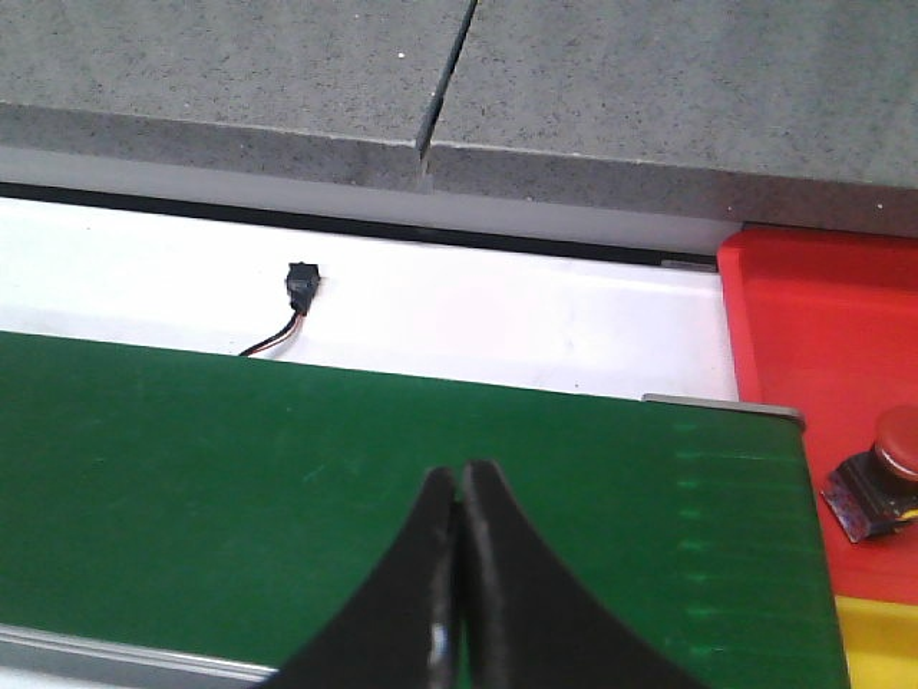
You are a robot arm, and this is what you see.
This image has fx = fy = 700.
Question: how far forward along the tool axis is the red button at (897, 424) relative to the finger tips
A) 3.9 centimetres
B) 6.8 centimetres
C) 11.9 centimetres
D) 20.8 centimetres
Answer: D) 20.8 centimetres

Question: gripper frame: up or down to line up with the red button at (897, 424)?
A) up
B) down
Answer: B) down

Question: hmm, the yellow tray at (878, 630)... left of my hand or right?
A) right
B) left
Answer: A) right

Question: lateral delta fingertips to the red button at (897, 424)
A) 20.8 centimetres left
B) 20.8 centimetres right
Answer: B) 20.8 centimetres right

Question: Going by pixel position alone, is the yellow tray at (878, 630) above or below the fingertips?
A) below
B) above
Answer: A) below

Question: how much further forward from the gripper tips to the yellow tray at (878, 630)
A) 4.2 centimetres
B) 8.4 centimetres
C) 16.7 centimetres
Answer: C) 16.7 centimetres

